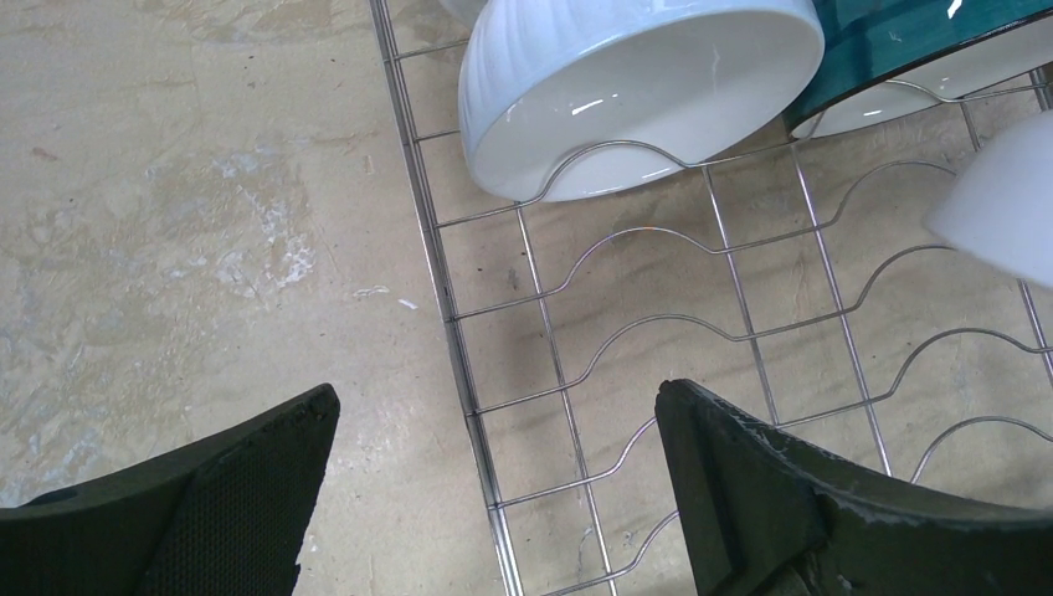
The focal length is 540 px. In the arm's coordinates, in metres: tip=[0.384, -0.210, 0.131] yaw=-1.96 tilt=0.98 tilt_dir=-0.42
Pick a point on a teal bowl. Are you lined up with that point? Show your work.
Teal bowl: at (953, 46)
Spot straight below the gripper: (508, 389)
Gap right in the image ≈ 0.128 m
Gap up in the image ≈ 0.099 m
Image right, in the arm's axes = (cos(yaw), sin(yaw)) = (cos(-1.96), sin(-1.96)) = (-0.379, -0.925)
Image up, in the arm's axes = (-sin(yaw), cos(yaw)) = (0.925, -0.379)
Move = gap right × image right + gap up × image up = 0.128 × (-0.379, -0.925) + 0.099 × (0.925, -0.379) = (0.043, -0.156) m
New position = tip + move = (0.384, -0.210) + (0.043, -0.156) = (0.427, -0.366) m
Distance to move = √(0.043² + (-0.156)²) = 0.162 m
Lined up (within 0.02 m)? 0.162 ≥ 0.02, so no
